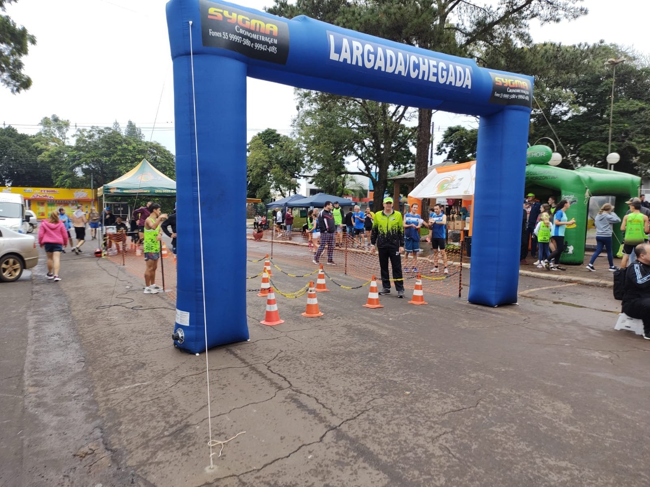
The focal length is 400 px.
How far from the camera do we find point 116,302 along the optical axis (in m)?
7.33

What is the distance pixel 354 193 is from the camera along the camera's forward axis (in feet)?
165

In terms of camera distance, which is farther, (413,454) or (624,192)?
(624,192)

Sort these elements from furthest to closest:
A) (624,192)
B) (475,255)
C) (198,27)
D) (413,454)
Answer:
(624,192) > (475,255) > (198,27) > (413,454)

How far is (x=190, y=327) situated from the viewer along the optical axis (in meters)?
4.55

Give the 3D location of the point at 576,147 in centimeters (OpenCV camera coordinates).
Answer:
(1743, -669, 2742)

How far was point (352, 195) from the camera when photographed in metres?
48.9

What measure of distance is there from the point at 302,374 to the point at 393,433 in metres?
1.32

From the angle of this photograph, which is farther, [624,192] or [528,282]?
[624,192]

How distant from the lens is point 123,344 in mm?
5023

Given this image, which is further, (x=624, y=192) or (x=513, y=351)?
(x=624, y=192)

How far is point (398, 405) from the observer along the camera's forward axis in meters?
3.43

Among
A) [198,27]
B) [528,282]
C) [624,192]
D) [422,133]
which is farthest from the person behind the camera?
[422,133]

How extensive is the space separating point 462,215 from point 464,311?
10.2m

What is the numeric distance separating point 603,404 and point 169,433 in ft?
11.9

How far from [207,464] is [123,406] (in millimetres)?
1256

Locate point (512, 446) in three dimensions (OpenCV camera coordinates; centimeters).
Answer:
(134, 145, 283)

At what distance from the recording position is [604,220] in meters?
10.2

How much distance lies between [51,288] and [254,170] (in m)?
31.7

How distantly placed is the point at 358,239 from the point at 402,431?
1521 cm

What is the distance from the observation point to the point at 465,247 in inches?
577

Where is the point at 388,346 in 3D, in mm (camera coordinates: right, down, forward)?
(797, 1285, 4953)

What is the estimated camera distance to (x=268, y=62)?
4.71 metres
